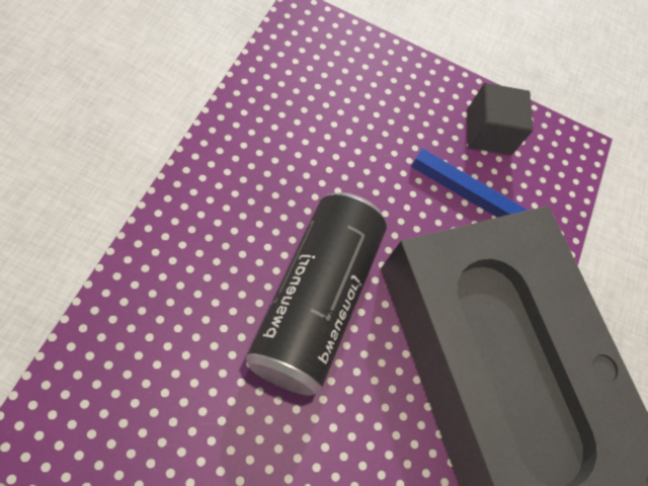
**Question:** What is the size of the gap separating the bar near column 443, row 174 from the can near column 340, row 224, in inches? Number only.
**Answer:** 2.9

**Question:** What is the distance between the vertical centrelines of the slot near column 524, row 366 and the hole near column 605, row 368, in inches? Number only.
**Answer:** 2.2

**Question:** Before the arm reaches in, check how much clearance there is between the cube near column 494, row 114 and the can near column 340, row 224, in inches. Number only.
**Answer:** 4.8

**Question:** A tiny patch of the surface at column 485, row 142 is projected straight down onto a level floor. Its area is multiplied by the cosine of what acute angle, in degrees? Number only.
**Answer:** 90

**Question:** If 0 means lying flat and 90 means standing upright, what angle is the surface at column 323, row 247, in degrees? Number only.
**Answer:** 22

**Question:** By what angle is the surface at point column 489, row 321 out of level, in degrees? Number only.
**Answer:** 0

